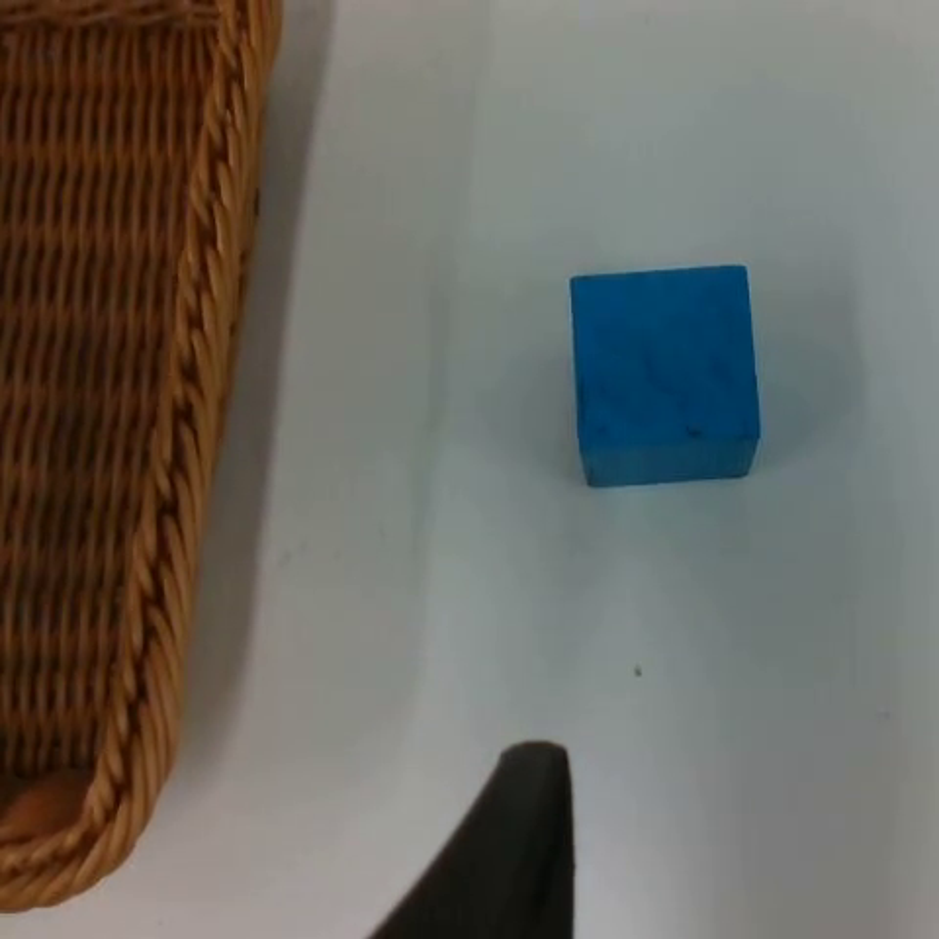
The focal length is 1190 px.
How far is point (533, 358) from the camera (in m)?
0.38
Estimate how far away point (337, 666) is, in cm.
35.6
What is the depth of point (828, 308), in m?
0.38
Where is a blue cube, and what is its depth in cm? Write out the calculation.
Position in the image: (662, 372)
Edge pixels: (575, 383), (756, 370)
Size in the image = √((756 − 575)² + (383 − 370)²) = 181 px
True size ≈ 4.9 cm
Depth = focal length × true size / size in the image = 1190 × 4.9 / 181 = 32.2 cm
